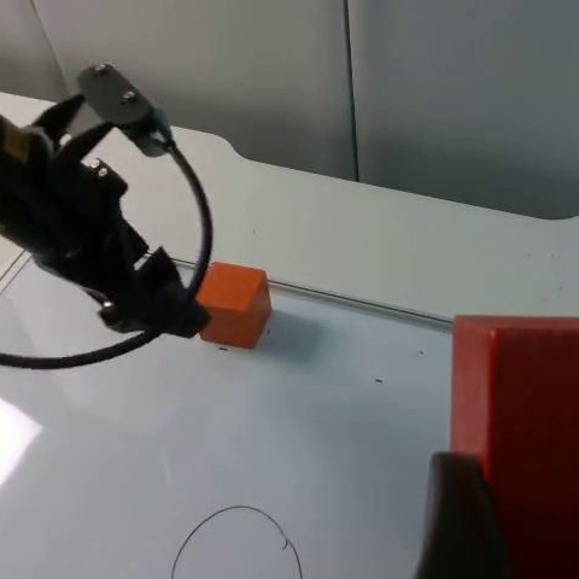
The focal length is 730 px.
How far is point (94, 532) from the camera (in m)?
0.53
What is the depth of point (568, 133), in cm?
71.5
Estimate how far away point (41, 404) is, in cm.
60.8
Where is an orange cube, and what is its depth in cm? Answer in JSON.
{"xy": [233, 294], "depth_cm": 60.4}
